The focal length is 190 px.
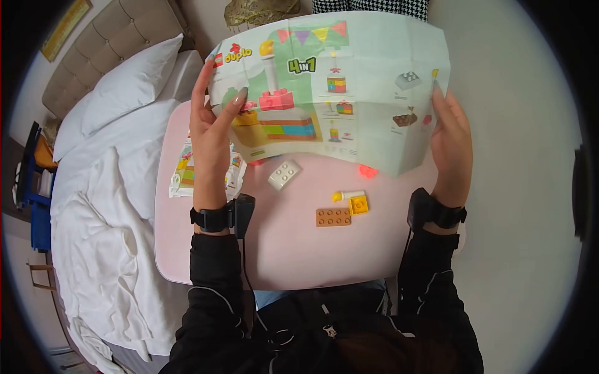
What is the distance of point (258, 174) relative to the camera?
37.7 cm

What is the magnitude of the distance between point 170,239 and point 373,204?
1.477 feet

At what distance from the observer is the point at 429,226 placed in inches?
9.48

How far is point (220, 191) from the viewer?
0.255 metres

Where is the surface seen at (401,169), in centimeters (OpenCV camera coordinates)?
(13.4, -3.1, 21.6)

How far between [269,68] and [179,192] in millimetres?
288

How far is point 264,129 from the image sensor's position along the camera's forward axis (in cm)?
25.2

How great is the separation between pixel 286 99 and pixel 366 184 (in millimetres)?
240

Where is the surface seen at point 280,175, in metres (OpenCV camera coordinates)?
(-0.027, -0.034, 0.354)

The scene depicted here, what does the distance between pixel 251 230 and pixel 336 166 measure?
0.208m

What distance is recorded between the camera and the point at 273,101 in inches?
7.90

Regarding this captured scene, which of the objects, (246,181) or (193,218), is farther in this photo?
(246,181)

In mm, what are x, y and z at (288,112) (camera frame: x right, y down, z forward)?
(-9, -96, 212)

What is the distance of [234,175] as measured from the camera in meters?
0.344

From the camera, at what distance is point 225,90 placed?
0.200 meters

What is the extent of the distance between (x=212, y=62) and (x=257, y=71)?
0.208 ft

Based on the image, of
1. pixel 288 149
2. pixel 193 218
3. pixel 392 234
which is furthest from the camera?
pixel 392 234

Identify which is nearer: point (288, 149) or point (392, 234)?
point (288, 149)

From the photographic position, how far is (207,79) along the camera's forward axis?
186 mm

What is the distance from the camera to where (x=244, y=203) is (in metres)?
0.270

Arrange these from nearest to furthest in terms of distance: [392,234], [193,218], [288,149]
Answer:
[193,218], [288,149], [392,234]

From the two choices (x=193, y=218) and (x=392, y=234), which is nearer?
(x=193, y=218)

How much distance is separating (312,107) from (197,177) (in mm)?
164
